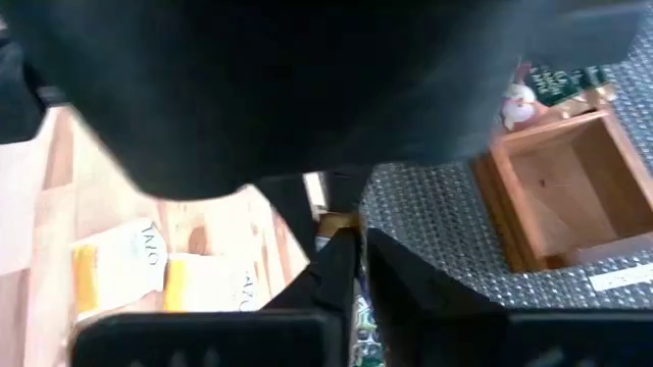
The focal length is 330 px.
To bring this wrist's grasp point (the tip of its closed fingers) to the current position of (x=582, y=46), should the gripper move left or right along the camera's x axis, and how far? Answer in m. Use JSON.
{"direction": "right", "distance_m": 0.053}

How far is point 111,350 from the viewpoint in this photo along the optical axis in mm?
35

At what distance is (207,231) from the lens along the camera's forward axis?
0.27 meters

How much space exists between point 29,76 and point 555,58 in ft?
0.41

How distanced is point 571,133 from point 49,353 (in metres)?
0.42

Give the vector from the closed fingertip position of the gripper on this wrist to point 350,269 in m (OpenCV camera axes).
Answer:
(-0.006, 0.001, -0.033)

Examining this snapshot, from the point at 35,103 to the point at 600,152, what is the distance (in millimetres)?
280

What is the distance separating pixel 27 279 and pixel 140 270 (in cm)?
11.0

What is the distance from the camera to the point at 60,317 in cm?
26.9

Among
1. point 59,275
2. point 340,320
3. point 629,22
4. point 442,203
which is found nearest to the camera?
point 340,320

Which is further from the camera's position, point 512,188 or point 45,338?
point 45,338

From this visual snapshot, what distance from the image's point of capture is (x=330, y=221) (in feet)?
0.40

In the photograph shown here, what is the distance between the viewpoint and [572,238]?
223 mm

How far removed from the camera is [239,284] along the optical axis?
25.1 centimetres

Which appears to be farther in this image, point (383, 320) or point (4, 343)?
point (4, 343)

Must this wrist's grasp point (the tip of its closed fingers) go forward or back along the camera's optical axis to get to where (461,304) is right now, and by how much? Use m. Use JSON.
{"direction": "back", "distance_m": 0.051}

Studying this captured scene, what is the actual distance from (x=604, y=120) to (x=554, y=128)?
3.0cm

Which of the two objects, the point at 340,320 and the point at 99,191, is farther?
the point at 99,191

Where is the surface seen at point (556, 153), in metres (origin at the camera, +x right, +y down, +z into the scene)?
(0.165, -0.023, 0.240)

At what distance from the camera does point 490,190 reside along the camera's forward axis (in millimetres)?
230

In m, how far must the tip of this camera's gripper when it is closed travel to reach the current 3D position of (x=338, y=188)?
0.02

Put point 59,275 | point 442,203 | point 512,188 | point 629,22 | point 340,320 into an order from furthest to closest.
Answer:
1. point 59,275
2. point 442,203
3. point 512,188
4. point 629,22
5. point 340,320

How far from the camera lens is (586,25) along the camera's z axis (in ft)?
0.26

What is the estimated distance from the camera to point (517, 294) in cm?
22.5

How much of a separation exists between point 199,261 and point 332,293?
0.746ft

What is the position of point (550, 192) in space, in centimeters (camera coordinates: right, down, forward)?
(15.7, 0.5, 23.4)

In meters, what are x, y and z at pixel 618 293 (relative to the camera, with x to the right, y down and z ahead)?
(0.190, 0.072, 0.216)
